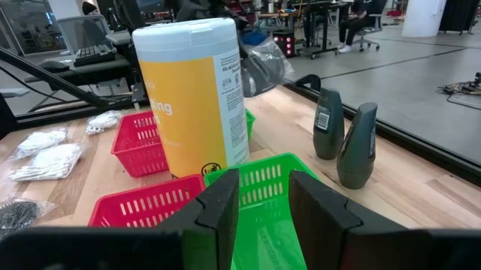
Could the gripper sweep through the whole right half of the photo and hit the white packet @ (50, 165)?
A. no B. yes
A.
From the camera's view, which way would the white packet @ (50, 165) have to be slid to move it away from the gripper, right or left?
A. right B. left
B.
